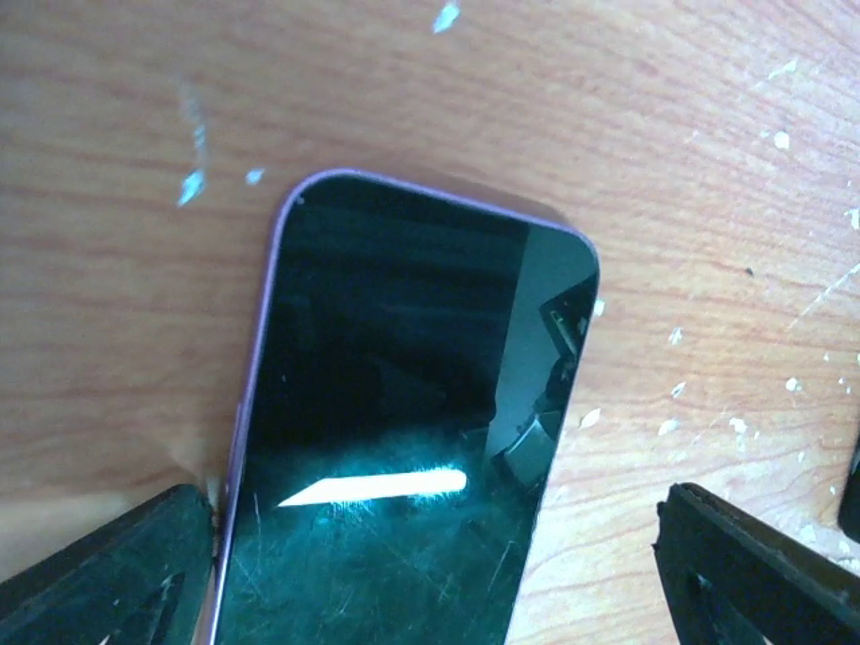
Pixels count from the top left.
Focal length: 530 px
Query: Suppose a hand passes sideways just in front of the lens, blocking the white fleck at (781,140) earlier than the phone at (425,315). From which side, right or left, did it enter?
Result: right
Query: Which half of the photo, left or right, would you crop off to keep the white fleck at (781,140)?
Result: left
